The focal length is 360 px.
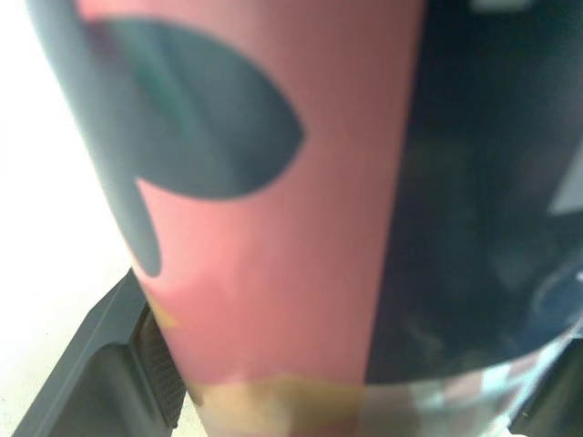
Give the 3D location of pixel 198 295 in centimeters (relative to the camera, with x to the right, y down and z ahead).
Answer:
(-1.8, 1.5, 6.8)

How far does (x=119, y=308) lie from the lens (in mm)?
65

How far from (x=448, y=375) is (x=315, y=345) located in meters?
0.027

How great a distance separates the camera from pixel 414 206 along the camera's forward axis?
0.052 meters

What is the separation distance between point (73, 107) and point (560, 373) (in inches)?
3.85

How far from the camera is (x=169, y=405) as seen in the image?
2.73 inches

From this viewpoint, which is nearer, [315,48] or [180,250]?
[315,48]

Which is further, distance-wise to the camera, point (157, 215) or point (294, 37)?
point (157, 215)

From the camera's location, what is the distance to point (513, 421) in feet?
0.235

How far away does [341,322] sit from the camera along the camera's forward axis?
6.4 centimetres

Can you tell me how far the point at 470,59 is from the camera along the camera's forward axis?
4.1cm

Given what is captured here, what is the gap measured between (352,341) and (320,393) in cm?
1.8

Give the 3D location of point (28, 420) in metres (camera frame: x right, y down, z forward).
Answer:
(-0.041, 0.032, 0.056)

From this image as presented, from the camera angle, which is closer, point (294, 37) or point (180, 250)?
point (294, 37)

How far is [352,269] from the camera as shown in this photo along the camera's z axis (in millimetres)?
58

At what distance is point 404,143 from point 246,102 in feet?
0.072

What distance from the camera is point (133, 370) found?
6.3 cm

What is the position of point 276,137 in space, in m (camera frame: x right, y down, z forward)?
(-0.002, -0.011, 0.050)

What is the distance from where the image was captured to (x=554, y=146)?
4.8 centimetres

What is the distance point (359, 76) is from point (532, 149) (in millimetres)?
25

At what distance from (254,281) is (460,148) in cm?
3.9
